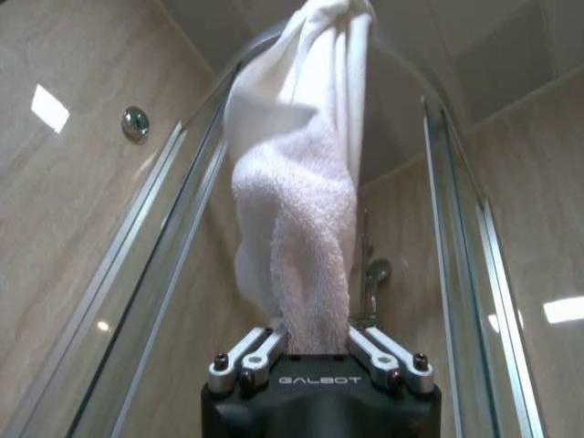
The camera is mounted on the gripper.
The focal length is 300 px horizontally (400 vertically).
In this image, the depth of the spot at (59, 256) is roughly 82cm.
Relative to the camera, the spot at (185, 415) sits at a depth of 97cm.
Looking through the camera, the spot at (85, 177) is about 91cm away.
The spot at (449, 223) appears at a camera distance of 69cm.
Seen from the camera, the spot at (525, 141) lies at a depth of 112cm.
